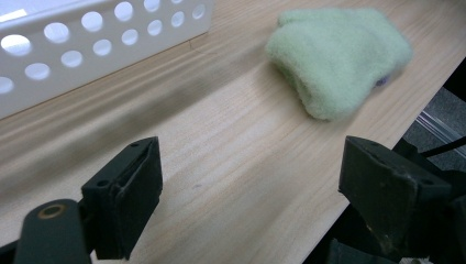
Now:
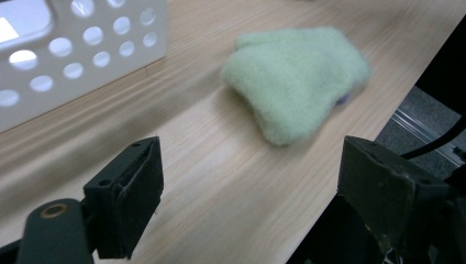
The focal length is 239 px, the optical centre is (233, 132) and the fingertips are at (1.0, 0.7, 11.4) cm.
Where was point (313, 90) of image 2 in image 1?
[358, 67]
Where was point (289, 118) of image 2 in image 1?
[335, 92]
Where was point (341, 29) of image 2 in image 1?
[381, 10]
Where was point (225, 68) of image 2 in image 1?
[271, 42]
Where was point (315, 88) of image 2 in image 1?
[360, 65]
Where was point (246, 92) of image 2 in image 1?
[294, 65]
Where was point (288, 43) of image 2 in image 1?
[331, 21]
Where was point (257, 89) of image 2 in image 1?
[305, 62]
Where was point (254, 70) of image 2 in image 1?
[302, 44]
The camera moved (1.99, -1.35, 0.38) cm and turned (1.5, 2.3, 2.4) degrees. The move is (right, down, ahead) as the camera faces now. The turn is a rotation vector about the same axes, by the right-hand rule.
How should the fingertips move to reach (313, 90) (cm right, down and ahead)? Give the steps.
In image 1: (358, 67)
Lens distortion: small
Corrected for the turn = (358, 67) rotated by (-1.5, -2.3, -2.4) degrees = (343, 70)
Parallax in x = 343 - 313 = 30 px
Pixels from centre = 343 - 233 = 110 px
Depth = (focal length * move right - pixels from centre * move ahead) / parallax = (239 * 1.99 - 110 * 0.38) / 30 = (475.61 - 41.8) / 30 = 433.81 / 30 = 14.5 cm
Right of the camera = (x - centre x) * depth / focal length = (313 - 233) * 14.5 / 239 = 4.9 cm
Down from the camera = (y - centre y) * depth / focal length = (90 - 132) * 14.5 / 239 = -2.5 cm
Offset = (right, down, depth) - fingertips = (4.9, -2.5, 14.5) - (1.0, 0.7, 11.4) = (3.9, -3.2, 3.1) cm
Between the fingers? no
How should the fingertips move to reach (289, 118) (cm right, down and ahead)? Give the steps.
In image 1: (335, 92)
Lens distortion: small
Corrected for the turn = (335, 92) rotated by (-1.5, -2.3, -2.4) degrees = (322, 95)
Parallax in x = 322 - 289 = 33 px
Pixels from centre = 322 - 233 = 89 px
Depth = (focal length * move right - pixels from centre * move ahead) / parallax = (239 * 1.99 - 89 * 0.38) / 33 = (475.61 - 33.82) / 33 = 441.79 / 33 = 13.4 cm
Right of the camera = (x - centre x) * depth / focal length = (289 - 233) * 13.4 / 239 = 3.1 cm
Down from the camera = (y - centre y) * depth / focal length = (118 - 132) * 13.4 / 239 = -0.8 cm
Offset = (right, down, depth) - fingertips = (3.1, -0.8, 13.4) - (1.0, 0.7, 11.4) = (2.1, -1.5, 2.0) cm
Between the fingers? no
